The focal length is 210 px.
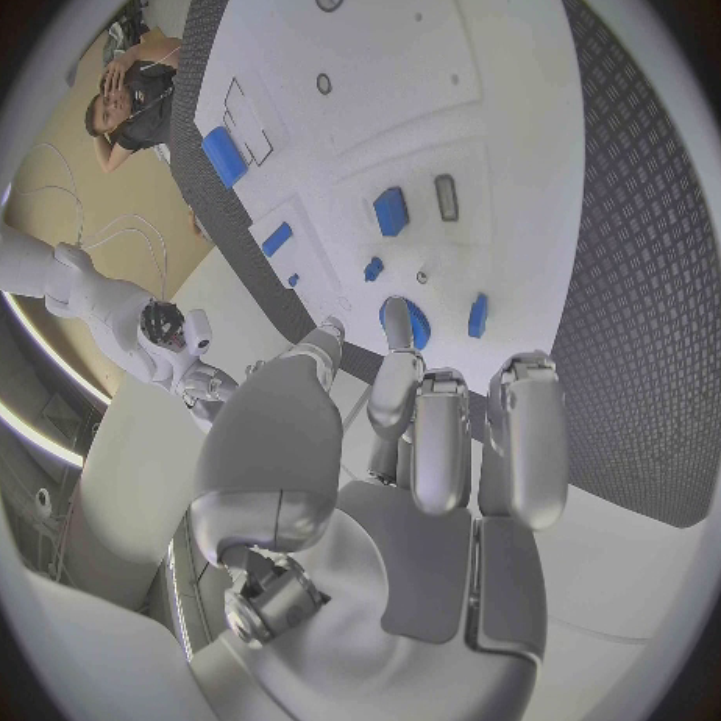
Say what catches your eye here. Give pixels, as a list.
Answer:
- gear [414, 322]

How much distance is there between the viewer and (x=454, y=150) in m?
0.084

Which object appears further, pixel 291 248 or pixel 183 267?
pixel 183 267

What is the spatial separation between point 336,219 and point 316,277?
3.77 inches

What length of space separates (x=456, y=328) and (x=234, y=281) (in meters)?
1.438

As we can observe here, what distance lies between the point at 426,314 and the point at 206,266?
1.460 metres

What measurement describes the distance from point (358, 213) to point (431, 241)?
0.064 metres

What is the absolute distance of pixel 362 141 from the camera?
0.357 ft

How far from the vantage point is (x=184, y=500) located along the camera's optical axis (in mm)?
1030

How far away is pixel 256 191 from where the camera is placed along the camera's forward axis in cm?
21.8

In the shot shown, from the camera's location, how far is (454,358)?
0.211 meters

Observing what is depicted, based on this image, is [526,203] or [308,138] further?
[308,138]

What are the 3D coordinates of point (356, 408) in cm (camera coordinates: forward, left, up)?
(114.1, 2.2, -20.8)

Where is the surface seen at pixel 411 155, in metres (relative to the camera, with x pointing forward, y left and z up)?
(0.101, -0.030, 0.097)

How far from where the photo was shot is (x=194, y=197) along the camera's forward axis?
358 millimetres

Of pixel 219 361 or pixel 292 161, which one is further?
pixel 219 361

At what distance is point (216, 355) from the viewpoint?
118.7cm

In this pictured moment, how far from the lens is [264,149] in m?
0.138
